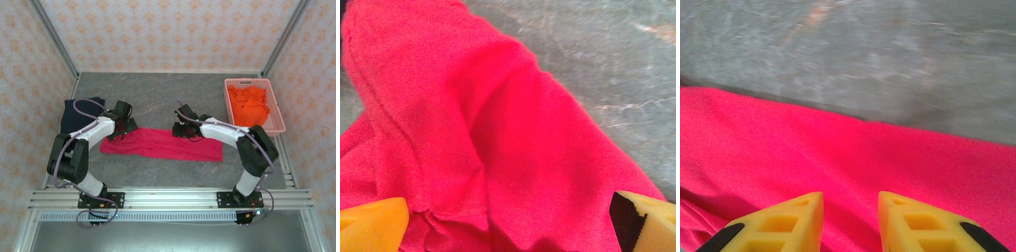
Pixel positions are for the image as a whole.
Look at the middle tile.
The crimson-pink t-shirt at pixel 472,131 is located 0.039 m from the end effector's fingertips.
